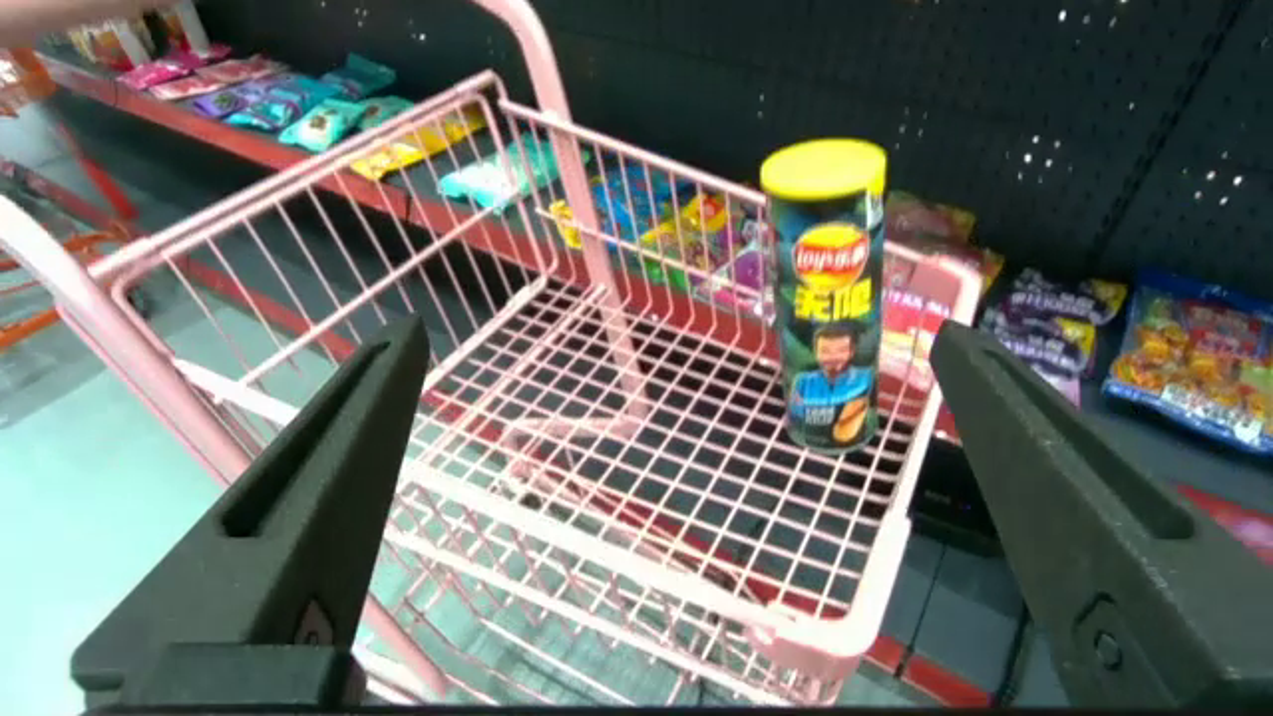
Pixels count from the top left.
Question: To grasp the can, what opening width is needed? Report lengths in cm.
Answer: 6.2 centimetres

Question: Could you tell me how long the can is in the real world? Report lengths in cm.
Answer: 21.1 centimetres

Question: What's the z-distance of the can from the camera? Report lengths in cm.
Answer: 38.0 centimetres

